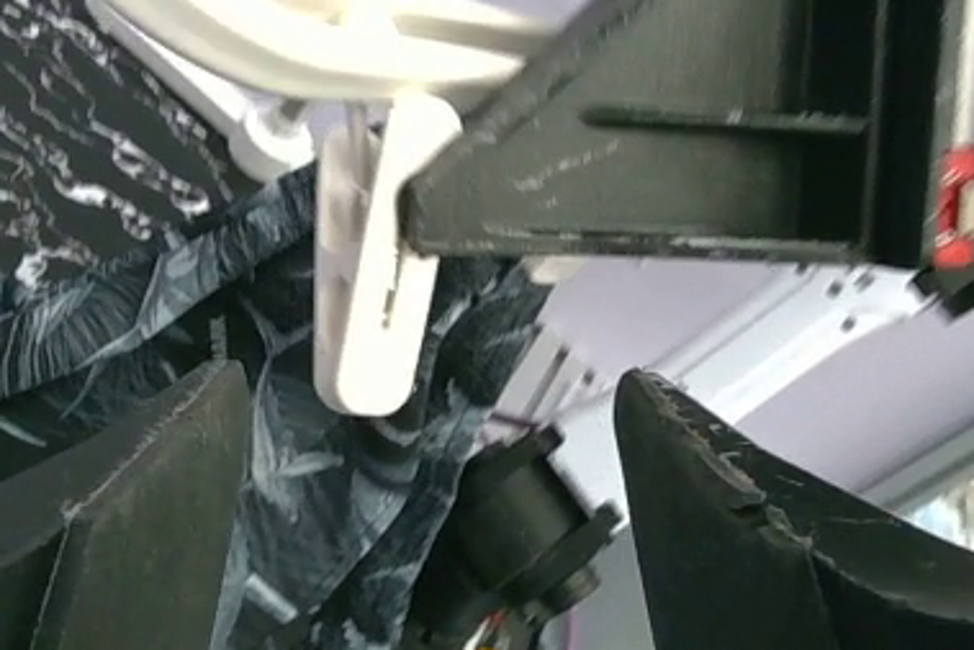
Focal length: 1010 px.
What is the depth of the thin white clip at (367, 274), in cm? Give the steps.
Physical size ~ 5.5 cm
Edge pixels: (345, 411), (398, 94)
Size in the image = sqrt((398 - 345)**2 + (411 - 94)**2) = 321 px
Distance = focal length * physical size / size in the image = 1010 * 5.5 / 321 = 17.3 cm
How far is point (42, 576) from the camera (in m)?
0.08
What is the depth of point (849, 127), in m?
0.18
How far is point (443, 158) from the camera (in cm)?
16.8
